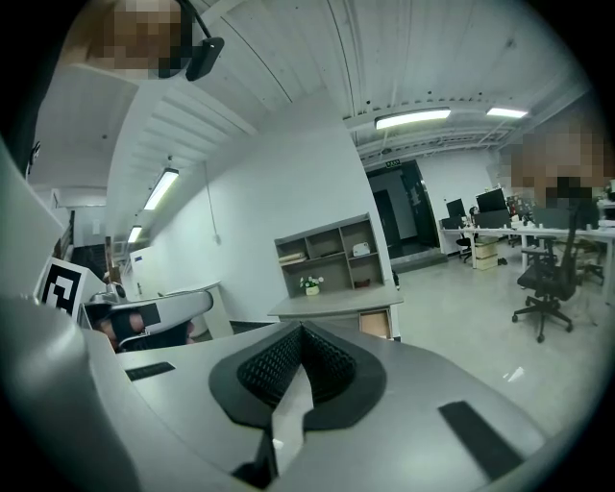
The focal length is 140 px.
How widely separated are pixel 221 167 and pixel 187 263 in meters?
1.662

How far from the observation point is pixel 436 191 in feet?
8.295

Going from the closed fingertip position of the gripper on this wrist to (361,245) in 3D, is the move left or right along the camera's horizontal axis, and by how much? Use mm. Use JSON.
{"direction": "right", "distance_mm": 432}

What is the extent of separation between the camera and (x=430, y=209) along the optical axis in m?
2.692

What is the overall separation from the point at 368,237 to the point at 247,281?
1374 mm

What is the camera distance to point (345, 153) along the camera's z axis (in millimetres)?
1113

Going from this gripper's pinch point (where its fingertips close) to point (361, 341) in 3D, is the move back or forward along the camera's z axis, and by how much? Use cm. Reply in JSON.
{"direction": "back", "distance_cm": 3.3}

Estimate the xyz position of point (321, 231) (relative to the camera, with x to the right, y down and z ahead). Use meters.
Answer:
(0.116, -0.141, 1.175)

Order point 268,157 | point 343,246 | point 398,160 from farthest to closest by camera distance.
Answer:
point 398,160
point 268,157
point 343,246

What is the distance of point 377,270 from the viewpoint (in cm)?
113.4

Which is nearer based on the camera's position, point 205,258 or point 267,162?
point 267,162

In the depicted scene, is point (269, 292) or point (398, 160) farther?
point (398, 160)

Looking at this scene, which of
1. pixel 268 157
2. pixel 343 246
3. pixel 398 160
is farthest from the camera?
pixel 398 160

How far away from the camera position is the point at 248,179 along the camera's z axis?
146.3cm

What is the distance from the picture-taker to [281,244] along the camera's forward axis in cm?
132.2

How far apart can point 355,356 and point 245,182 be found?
5.834ft

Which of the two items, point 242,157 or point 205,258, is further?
point 205,258

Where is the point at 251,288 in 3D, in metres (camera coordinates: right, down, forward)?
(-0.653, 0.473, 1.607)

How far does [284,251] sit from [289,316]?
1.970 feet

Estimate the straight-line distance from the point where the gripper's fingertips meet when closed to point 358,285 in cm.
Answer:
115.3

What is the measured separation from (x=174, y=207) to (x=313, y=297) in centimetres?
293.6

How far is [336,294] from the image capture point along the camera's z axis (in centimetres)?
114.0

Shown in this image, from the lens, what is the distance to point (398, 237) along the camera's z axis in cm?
361.0

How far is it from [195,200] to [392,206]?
440.3cm

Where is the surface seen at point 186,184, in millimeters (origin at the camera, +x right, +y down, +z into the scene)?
(-2007, -1060, 1908)

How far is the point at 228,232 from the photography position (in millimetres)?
1639

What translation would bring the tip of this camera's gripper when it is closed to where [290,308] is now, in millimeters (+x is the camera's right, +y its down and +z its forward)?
(-121, 417, 969)
